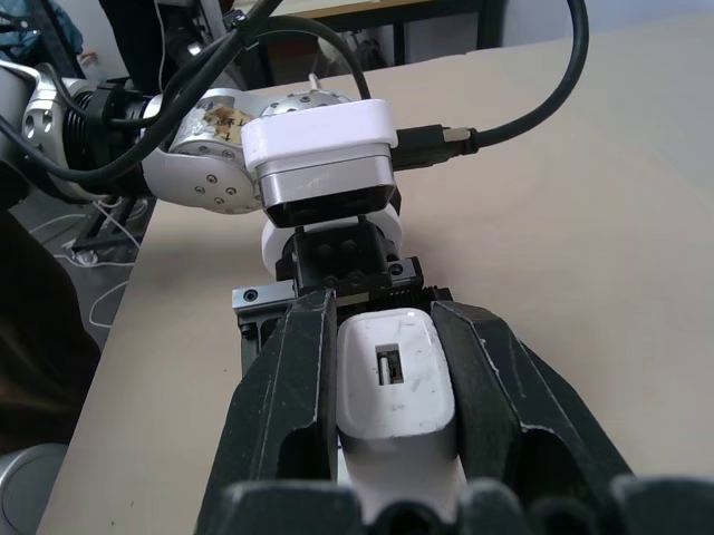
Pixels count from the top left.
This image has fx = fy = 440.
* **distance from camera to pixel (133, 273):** 11.7 inches.
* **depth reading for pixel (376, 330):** 3.6 inches.
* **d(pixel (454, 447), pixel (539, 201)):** 10.2 inches.
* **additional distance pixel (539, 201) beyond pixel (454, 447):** 8.7 inches.
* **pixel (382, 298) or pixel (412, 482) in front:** Pixel (412, 482).
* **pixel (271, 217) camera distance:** 5.8 inches.
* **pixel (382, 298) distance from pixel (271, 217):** 2.2 inches.
